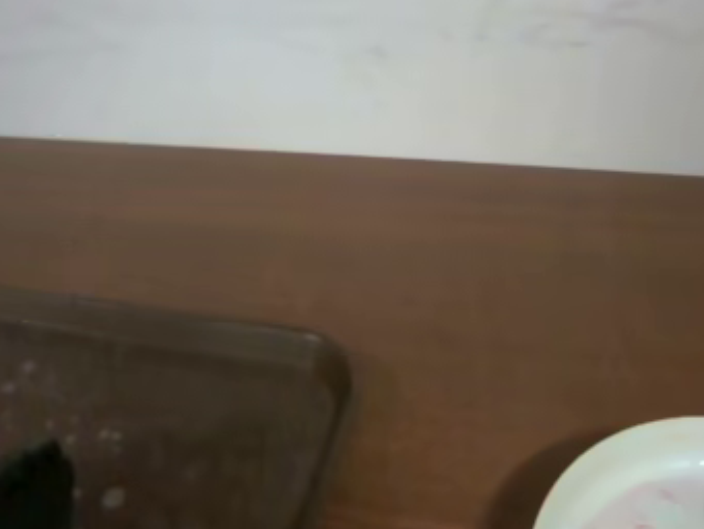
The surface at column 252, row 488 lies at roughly 12.1 inches from the camera.
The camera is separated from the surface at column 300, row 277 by 18.0 inches.
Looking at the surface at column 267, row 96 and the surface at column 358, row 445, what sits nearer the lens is the surface at column 358, row 445.
